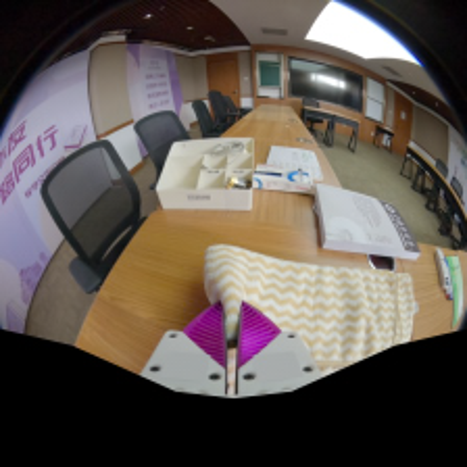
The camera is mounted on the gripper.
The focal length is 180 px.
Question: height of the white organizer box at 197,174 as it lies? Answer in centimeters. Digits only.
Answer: 11.1

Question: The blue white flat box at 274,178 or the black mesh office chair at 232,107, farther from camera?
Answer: black mesh office chair

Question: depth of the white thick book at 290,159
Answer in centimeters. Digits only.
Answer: 57.9

